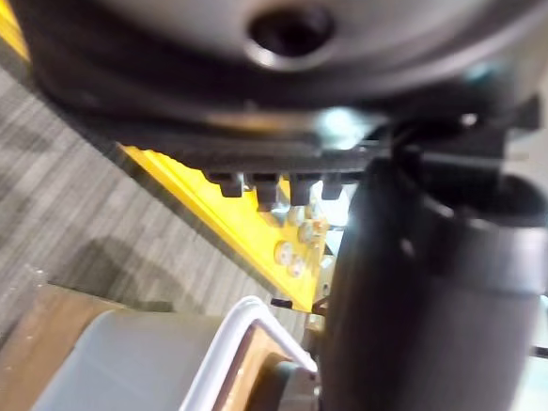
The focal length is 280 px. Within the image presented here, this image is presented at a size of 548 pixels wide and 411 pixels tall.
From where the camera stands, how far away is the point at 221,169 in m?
0.08

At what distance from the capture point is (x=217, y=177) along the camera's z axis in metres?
0.10

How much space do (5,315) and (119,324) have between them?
0.30 m

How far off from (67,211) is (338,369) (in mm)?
802

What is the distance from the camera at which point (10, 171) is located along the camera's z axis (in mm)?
597

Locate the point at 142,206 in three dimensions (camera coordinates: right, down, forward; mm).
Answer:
(-391, 4, 854)

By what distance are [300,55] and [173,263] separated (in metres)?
0.99

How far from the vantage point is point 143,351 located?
1.369 ft

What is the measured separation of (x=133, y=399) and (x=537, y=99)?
0.49 metres

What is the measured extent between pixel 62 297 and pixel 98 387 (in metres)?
0.26

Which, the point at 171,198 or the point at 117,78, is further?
the point at 171,198

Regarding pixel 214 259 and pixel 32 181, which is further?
pixel 214 259

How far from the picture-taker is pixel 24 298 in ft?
2.00

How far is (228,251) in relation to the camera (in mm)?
1214

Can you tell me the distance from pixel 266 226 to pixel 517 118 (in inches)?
39.40

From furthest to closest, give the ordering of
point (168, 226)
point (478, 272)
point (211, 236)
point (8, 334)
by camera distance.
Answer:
point (211, 236), point (168, 226), point (8, 334), point (478, 272)

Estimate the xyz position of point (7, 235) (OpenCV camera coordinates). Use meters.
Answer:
(-0.544, 0.062, 0.589)

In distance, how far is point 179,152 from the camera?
0.07 meters

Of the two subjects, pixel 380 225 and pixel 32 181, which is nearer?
pixel 380 225

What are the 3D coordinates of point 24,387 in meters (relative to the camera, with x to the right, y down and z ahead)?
(-0.466, 0.341, 0.519)

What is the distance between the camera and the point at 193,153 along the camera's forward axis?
66 millimetres

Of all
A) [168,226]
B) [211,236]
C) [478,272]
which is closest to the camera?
[478,272]

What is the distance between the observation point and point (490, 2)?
0.118 ft
